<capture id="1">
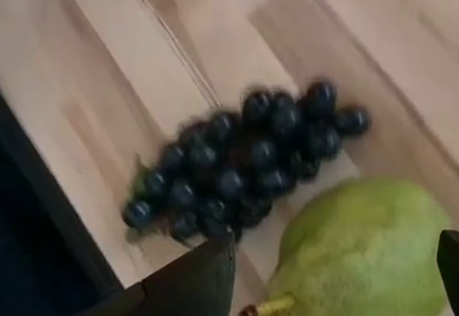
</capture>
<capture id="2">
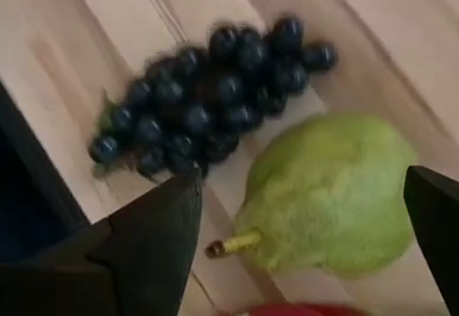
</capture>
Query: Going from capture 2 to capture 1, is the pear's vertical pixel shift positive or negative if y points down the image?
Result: Positive.
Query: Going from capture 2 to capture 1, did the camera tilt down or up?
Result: Up.
